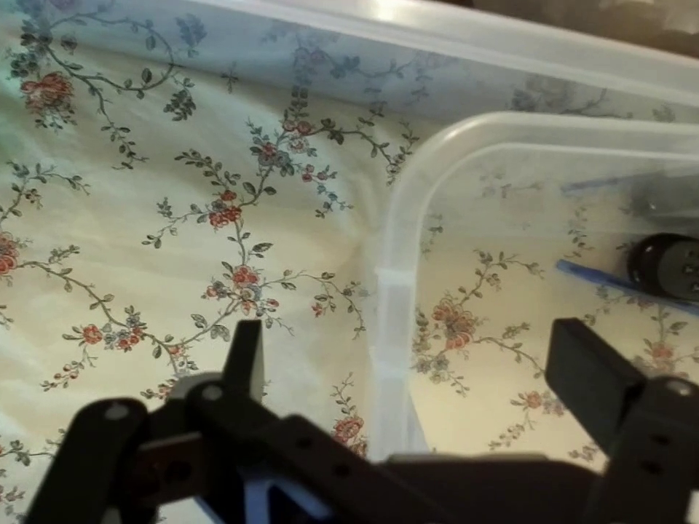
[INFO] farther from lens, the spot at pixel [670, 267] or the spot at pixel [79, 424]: The spot at pixel [670, 267].
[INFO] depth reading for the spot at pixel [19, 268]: 382 mm.
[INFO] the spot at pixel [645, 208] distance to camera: 428 mm.
